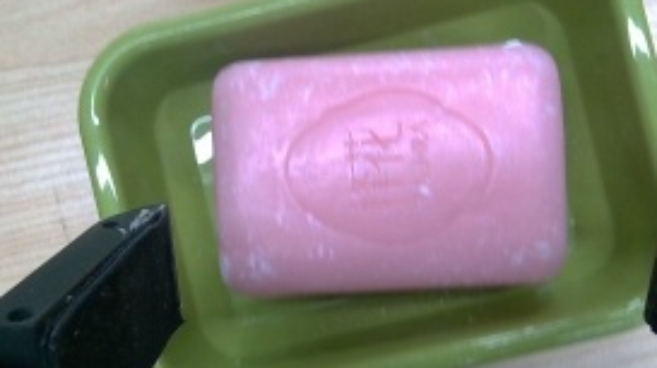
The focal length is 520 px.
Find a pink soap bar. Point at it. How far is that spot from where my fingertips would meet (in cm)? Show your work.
Where the fingertips would meet: at (403, 253), depth ≈ 11.4 cm
Pink soap bar: at (391, 167), depth ≈ 10.9 cm
Forward = object depth - fingertip depth = 10.9 - 11.4 = -0.5 cm
Right of the fingertips ≈ -0.3 cm
Down from the fingertips ≈ -1.8 cm
Straight-line distance = sqrt(forward^2 + right^2 + down^2) = sqrt((-0.5)^2 + (-0.3)^2 + (-1.8)^2) = 1.9 cm
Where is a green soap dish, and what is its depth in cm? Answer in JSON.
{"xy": [617, 111], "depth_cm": 12.1}
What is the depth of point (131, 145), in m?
0.12
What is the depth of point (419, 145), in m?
0.11
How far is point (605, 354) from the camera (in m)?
0.15
